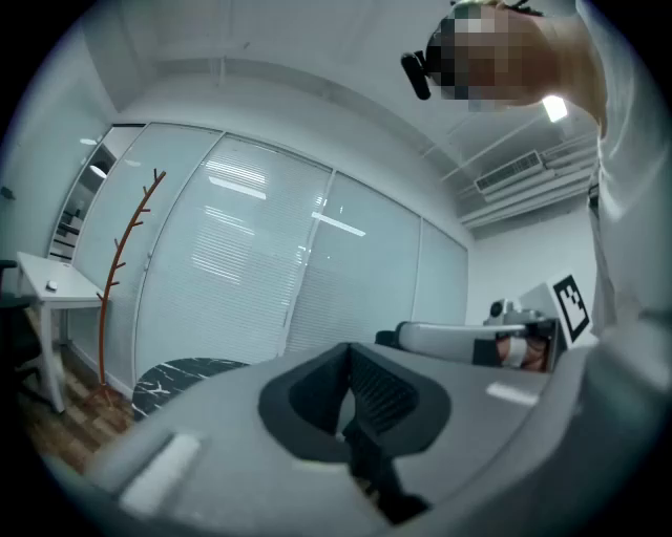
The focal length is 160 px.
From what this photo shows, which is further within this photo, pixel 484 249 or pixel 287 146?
pixel 484 249

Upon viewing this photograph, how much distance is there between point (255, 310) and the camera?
1.030m

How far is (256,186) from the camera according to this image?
1157 millimetres

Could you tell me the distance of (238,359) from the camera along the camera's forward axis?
36.27 inches

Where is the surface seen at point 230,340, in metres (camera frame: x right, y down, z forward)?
(-0.755, 0.512, 0.924)

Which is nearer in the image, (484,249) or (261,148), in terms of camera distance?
(261,148)

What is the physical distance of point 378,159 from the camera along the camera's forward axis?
1.745 meters

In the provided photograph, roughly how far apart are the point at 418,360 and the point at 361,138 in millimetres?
2390

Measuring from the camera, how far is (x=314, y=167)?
4.584 feet

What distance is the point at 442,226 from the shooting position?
6.636 ft

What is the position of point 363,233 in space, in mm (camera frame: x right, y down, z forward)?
(243, -329, 1497)

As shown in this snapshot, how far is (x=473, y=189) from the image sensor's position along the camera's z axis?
2180 mm

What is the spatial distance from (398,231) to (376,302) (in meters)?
0.837

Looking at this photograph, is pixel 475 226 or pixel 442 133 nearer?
pixel 442 133

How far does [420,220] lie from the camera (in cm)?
185.7

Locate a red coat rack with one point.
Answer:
(117, 264)

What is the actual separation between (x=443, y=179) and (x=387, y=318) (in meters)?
2.478

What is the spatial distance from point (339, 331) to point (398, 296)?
709 millimetres
